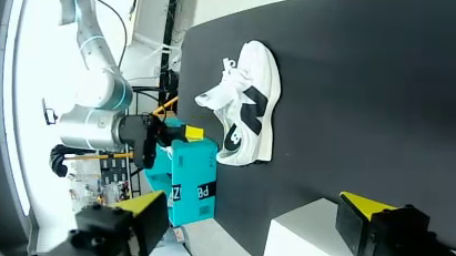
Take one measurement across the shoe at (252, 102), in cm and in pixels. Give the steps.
Physical size ≈ 14.8 cm
Edge pixels: (213, 112), (280, 96)
Size in the image = √((280 − 213)² + (112 − 96)²) = 69 px
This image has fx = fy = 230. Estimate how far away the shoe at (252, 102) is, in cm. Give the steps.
Depth = focal length × physical size / size in the image = 230 × 14.8 / 69 = 49.3 cm
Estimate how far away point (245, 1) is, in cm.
190.3
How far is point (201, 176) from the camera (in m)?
0.714
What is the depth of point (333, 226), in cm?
32.0
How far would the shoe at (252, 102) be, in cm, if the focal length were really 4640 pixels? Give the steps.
Depth = focal length × physical size / size in the image = 4640 × 14.8 / 69 = 995.2 cm
